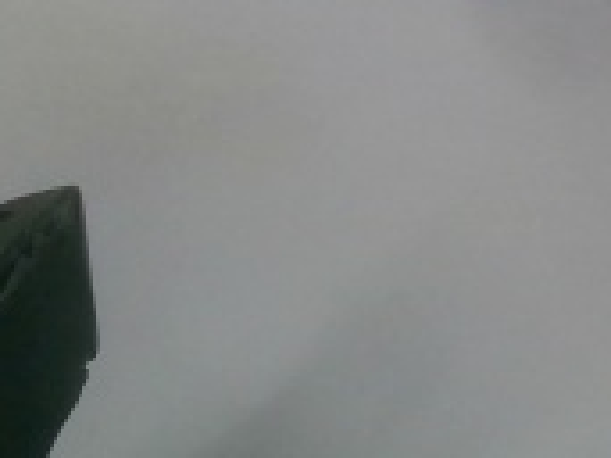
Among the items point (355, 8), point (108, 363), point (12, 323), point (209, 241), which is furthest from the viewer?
point (355, 8)

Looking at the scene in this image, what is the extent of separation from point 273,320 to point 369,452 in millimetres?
34

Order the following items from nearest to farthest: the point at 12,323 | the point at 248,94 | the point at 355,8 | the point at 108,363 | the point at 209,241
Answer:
the point at 12,323 → the point at 108,363 → the point at 209,241 → the point at 248,94 → the point at 355,8

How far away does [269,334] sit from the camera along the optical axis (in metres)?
0.166

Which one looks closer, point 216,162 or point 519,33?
point 216,162

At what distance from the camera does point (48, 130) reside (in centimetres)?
19.2

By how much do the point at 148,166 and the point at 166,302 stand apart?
3.8cm

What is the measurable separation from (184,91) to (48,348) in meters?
0.131

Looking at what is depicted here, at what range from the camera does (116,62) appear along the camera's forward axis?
0.209m

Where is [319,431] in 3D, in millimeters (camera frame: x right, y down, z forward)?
(3, 39, 155)

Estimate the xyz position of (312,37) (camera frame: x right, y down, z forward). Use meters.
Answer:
(0.002, -0.057, 0.226)

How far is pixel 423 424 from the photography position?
15.8 cm

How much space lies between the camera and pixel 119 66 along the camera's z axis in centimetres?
20.9

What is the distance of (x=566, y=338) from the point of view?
175 mm

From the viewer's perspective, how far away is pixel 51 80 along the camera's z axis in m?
0.202

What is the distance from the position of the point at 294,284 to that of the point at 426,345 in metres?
0.032

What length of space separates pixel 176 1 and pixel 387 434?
0.460 feet

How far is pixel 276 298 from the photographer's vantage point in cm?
17.2

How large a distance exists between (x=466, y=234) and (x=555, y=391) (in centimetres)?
4.3

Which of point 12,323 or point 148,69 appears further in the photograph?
point 148,69

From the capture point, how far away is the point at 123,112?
0.199m

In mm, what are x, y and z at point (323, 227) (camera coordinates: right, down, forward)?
(4, -1, 185)

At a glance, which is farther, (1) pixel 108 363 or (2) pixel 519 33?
(2) pixel 519 33
